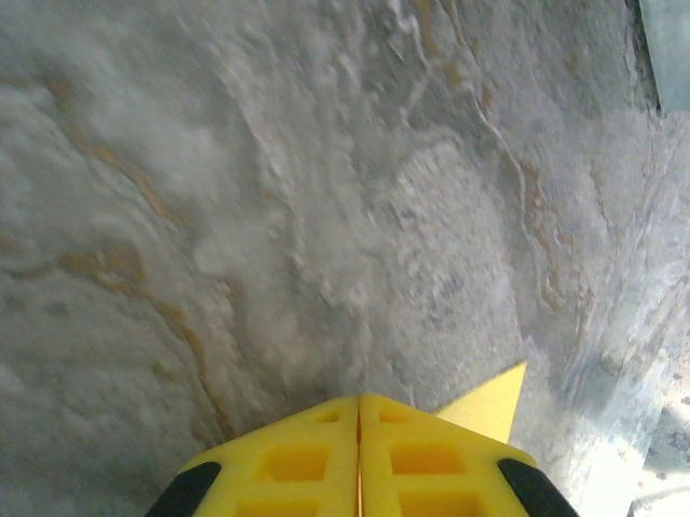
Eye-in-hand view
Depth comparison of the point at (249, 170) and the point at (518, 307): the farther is the point at (518, 307).
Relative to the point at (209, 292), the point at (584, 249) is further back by 11.3 cm.
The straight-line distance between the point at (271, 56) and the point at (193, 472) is 6.3 cm.
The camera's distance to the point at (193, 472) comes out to 6.1 cm.
